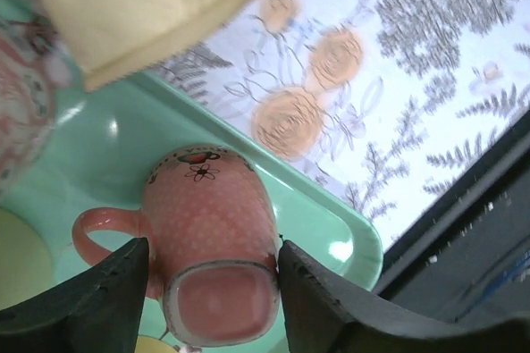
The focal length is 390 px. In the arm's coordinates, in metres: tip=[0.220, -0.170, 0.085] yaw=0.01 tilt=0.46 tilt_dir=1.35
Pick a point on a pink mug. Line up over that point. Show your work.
Pink mug: pixel (212, 205)
Spot straight below the gripper: (211, 247)
Offset right in the picture ~ 0.001 m
Offset up in the picture ~ 0.016 m
Picture right, in the arm's axes = (cos(yaw), sin(yaw)) = (cos(0.01), sin(0.01)) = (1.000, 0.010)
Picture up, in the arm's axes = (-sin(yaw), cos(yaw)) = (-0.010, 1.000)
Move = offset right * picture right + offset up * picture up = 0.001 * (1.000, 0.010) + 0.016 * (-0.010, 1.000) = (0.001, 0.016) m
Target = tip + move = (0.220, -0.170) + (0.001, 0.016) = (0.221, -0.154) m
Distance to move = sqrt(0.001**2 + 0.016**2) = 0.016 m
Lined up already (within 0.02 m)? 0.016 < 0.02, so yes
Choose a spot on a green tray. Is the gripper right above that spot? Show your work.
Green tray: pixel (123, 151)
Spot straight below the gripper: (211, 247)
Offset right in the picture ~ -0.040 m
Offset up in the picture ~ 0.017 m
Picture right, in the arm's axes = (cos(yaw), sin(yaw)) = (cos(0.01), sin(0.01)) = (1.000, 0.010)
Picture up, in the arm's axes = (-sin(yaw), cos(yaw)) = (-0.010, 1.000)
Move = offset right * picture right + offset up * picture up = -0.040 * (1.000, 0.010) + 0.017 * (-0.010, 1.000) = (-0.040, 0.017) m
Target = tip + move = (0.220, -0.170) + (-0.040, 0.017) = (0.180, -0.153) m
Distance to move = sqrt((-0.040)**2 + 0.017**2) = 0.043 m
Lined up (within 0.02 m)? 0.043 >= 0.02, so no
